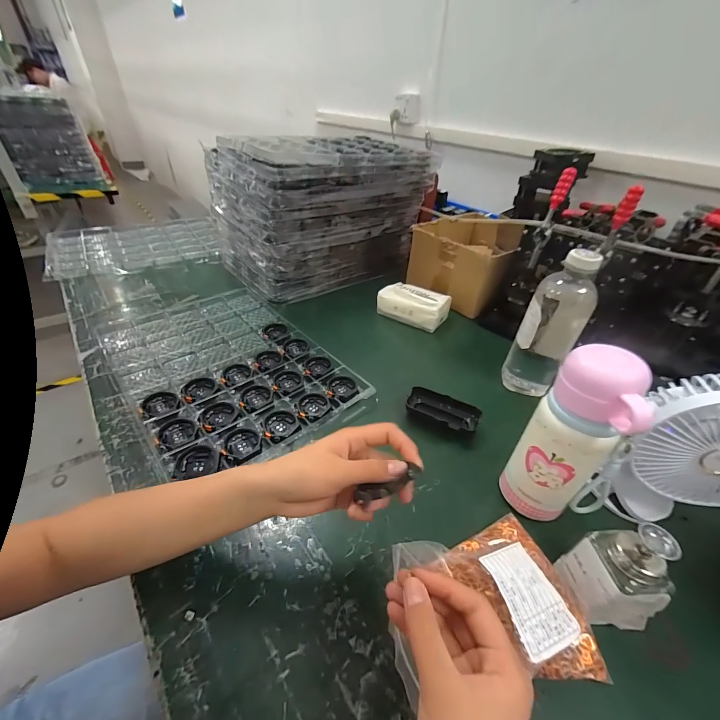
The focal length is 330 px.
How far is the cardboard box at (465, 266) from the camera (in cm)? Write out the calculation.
Edge pixels: (409, 250), (517, 250)
Real size ≈ 27.7 cm
Size in the image = 517 - 409 = 108 px
Distance = focal length · real size / size in the image = 330 · 27.7 / 108 = 84.6 cm
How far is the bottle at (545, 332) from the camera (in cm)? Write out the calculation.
Edge pixels: (590, 250), (518, 393)
Real size ≈ 24.9 cm
Size in the image = √((590 - 518)² + (393 - 250)²) = 160 px
Distance = focal length · real size / size in the image = 330 · 24.9 / 160 = 51.4 cm
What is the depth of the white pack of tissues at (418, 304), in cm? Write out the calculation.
Edge pixels: (377, 295), (448, 316)
Real size ≈ 16.4 cm
Size in the image = √((448 - 377)² + (316 - 295)²) = 74 px
Distance = focal length · real size / size in the image = 330 · 16.4 / 74 = 73.1 cm
